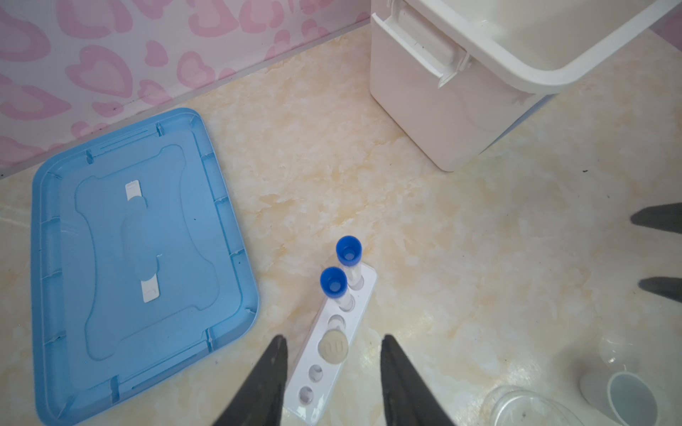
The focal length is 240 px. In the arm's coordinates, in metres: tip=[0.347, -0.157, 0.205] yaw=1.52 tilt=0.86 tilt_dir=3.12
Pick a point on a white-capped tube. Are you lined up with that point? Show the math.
White-capped tube: pixel (333, 347)
Going straight down, the gripper lands at: (331, 342)
Gap right in the image: about 0.001 m
Gap up in the image: about -0.003 m
Image right, in the arm's axes = (cos(yaw), sin(yaw)) = (cos(1.52), sin(1.52)) = (0.051, 0.999)
Image up, in the arm's axes = (-sin(yaw), cos(yaw)) = (-0.999, 0.051)
Move = gap right * image right + gap up * image up = 0.001 * (0.051, 0.999) + (-0.003) * (-0.999, 0.051) = (0.003, 0.001) m
New position = tip + move = (0.347, -0.157) + (0.003, 0.001) = (0.350, -0.156) m
Distance to move = sqrt(0.003^2 + 0.001^2) = 0.003 m
Lined up (within 0.02 m)? 0.003 < 0.02, so yes
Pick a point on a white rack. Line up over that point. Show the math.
White rack: pixel (331, 380)
Going straight down, the gripper lands at: (331, 342)
Gap right in the image: about -0.001 m
Gap up in the image: about -0.038 m
Image right, in the arm's axes = (cos(yaw), sin(yaw)) = (cos(1.52), sin(1.52)) = (0.051, 0.999)
Image up, in the arm's axes = (-sin(yaw), cos(yaw)) = (-0.999, 0.051)
Move = gap right * image right + gap up * image up = -0.001 * (0.051, 0.999) + (-0.038) * (-0.999, 0.051) = (0.038, -0.003) m
New position = tip + move = (0.347, -0.157) + (0.038, -0.003) = (0.385, -0.160) m
Distance to move = sqrt(0.038^2 + (-0.003)^2) = 0.038 m
Lined up before the move (within 0.02 m)? 0.038 >= 0.02, so no
